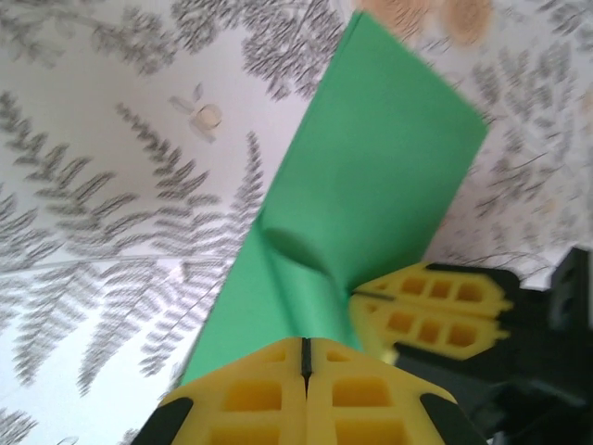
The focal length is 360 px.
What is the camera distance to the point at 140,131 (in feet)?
0.379

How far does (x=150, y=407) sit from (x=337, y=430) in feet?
0.390

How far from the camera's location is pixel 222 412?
0.198ft

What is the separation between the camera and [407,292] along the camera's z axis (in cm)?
16.6

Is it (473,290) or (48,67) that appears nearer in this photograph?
(48,67)

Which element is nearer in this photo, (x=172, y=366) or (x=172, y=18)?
(x=172, y=18)

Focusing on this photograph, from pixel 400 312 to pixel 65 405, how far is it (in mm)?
132

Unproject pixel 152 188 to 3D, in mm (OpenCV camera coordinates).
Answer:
(-50, -12, 122)

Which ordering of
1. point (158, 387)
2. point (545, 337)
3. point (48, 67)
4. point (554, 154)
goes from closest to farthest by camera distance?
point (48, 67), point (545, 337), point (158, 387), point (554, 154)

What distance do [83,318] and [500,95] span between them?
0.212m

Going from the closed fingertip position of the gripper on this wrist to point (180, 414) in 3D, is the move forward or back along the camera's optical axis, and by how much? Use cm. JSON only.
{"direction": "back", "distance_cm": 3.5}

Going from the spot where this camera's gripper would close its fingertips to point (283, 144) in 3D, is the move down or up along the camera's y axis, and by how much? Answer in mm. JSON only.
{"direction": "up", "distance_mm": 65}

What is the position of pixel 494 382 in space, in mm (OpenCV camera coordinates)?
(63, 51, 116)

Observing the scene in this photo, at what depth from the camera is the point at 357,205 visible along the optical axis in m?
0.162

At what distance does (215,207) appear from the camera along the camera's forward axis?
13.4 centimetres

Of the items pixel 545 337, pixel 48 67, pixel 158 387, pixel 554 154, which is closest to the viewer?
pixel 48 67

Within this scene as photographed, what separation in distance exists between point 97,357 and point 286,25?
13.7 centimetres

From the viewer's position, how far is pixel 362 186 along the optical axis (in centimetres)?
16.1

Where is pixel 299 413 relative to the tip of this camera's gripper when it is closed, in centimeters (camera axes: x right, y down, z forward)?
(-0.2, -0.3, -3.5)

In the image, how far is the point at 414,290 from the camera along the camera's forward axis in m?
0.165

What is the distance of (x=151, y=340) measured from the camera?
13.7 cm

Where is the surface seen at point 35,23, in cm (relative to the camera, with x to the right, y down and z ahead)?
(-7.2, -5.4, 9.7)

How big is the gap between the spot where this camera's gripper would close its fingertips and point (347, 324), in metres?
0.076

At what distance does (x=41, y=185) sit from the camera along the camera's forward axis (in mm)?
108

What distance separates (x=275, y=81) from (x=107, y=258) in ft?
0.279

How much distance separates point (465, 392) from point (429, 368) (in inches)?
0.55

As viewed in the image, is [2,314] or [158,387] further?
[158,387]
